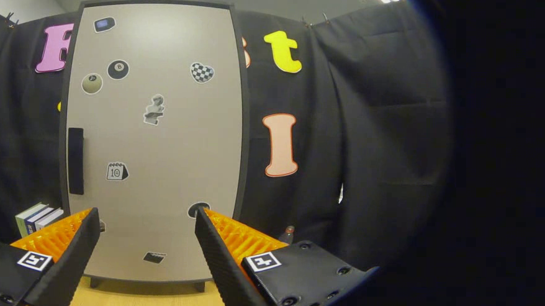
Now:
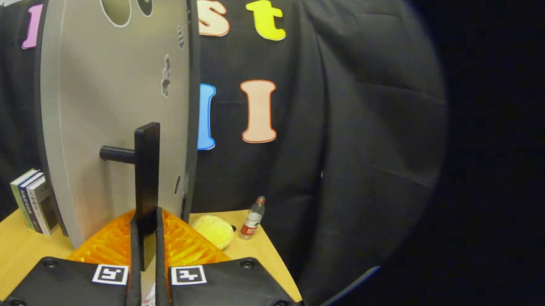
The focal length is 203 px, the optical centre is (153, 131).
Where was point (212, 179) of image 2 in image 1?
hidden
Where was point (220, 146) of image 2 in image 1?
hidden
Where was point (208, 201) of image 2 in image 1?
hidden
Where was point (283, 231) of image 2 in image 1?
hidden
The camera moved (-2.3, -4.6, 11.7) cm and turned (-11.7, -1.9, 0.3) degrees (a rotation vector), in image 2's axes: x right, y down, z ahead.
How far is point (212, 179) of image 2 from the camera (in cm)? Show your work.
In image 1: hidden, so can't triangulate
Depth: about 78.2 cm
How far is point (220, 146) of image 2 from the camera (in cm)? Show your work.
In image 1: hidden, so can't triangulate
Depth: about 75.0 cm
